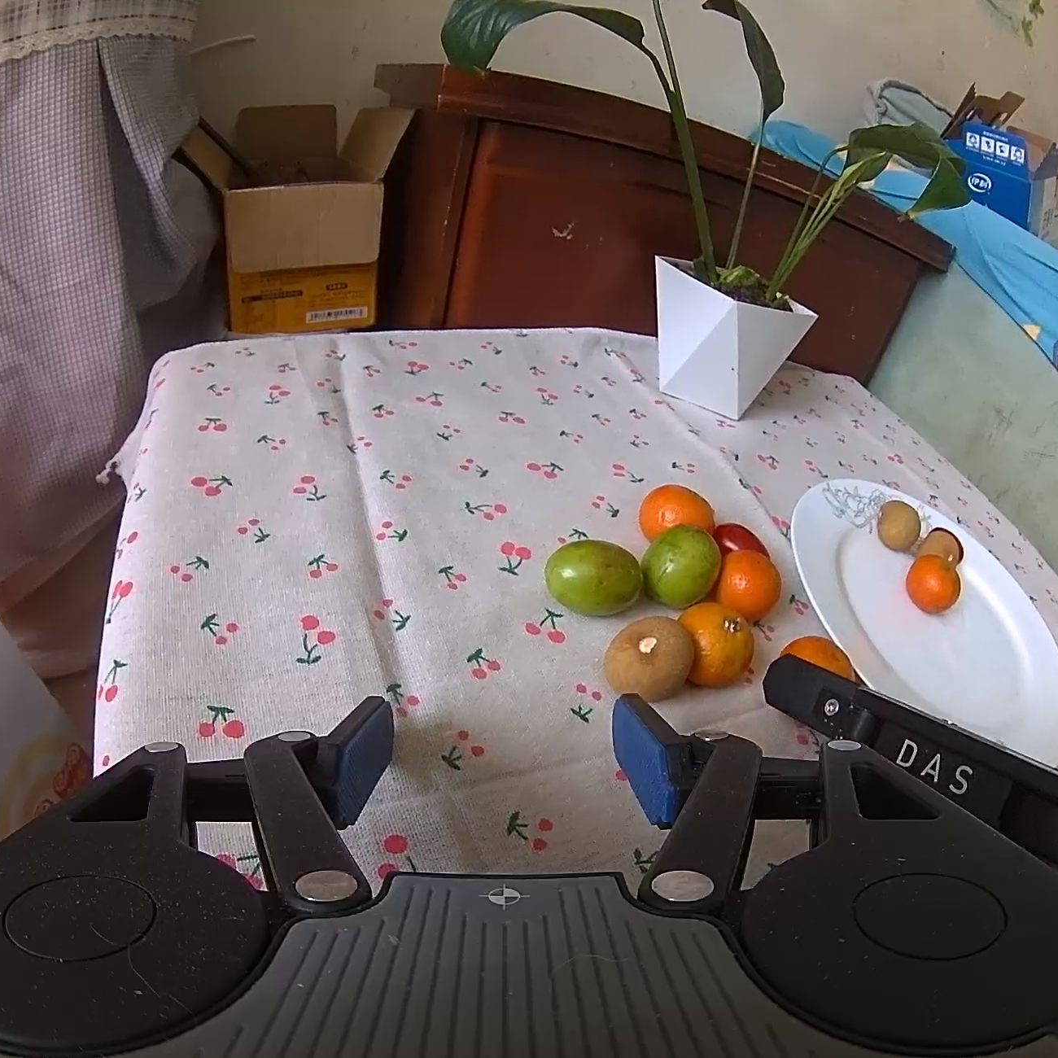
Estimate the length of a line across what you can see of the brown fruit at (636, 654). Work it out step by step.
True span: about 2.8 cm
Edge pixels: (607, 647), (691, 667)
Span in the image = sqrt((691 - 607)^2 + (667 - 647)^2) = 86 px
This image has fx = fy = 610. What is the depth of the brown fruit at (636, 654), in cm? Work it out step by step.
Distance from the camera = focal length * true span / span in the image = 610 * 2.8 / 86 = 19.9 cm
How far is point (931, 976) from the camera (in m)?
0.038
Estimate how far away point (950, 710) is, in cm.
21.6
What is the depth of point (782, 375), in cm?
46.1
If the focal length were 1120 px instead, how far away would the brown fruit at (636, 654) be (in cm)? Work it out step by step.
Distance from the camera = focal length * true span / span in the image = 1120 * 2.8 / 86 = 36.5 cm
